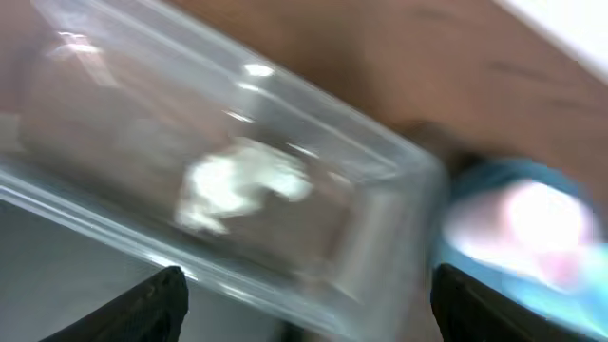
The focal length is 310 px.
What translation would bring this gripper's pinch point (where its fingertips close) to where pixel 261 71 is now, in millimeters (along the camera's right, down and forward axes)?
(-28, -99, 106)

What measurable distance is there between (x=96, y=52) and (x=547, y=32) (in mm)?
520

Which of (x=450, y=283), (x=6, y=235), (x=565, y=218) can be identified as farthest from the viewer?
(x=565, y=218)

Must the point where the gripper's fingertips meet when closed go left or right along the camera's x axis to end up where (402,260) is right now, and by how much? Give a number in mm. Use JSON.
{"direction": "right", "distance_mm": 64}

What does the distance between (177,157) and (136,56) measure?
0.09m

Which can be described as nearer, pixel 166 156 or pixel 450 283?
pixel 450 283

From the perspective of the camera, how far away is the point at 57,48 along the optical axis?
0.25 meters

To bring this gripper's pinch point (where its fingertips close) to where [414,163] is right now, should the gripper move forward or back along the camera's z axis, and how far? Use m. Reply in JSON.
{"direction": "forward", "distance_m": 0.117}

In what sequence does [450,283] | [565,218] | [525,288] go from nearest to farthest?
[450,283] < [565,218] < [525,288]

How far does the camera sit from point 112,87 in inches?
10.02

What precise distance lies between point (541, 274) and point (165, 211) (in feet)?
0.98

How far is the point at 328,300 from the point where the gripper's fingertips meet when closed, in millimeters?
159

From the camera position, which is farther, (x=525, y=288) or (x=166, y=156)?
(x=525, y=288)

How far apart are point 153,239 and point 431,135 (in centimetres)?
28.7

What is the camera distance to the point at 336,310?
0.22 m

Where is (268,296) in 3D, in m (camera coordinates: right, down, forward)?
(-0.023, 0.074, 0.182)

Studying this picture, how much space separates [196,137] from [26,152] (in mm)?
124

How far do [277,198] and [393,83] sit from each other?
17.7cm

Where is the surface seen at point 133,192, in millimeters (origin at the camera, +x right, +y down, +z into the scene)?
(-139, 17, 247)

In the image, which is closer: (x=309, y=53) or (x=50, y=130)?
(x=50, y=130)

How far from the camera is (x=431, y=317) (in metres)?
0.30

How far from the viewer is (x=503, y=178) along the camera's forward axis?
0.980 ft

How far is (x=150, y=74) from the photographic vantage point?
0.866 ft

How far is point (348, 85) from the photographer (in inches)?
12.44

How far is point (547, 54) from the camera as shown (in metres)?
0.40

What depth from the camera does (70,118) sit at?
24.3cm

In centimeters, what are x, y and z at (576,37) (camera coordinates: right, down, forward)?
(35.0, -17.4, 39.7)
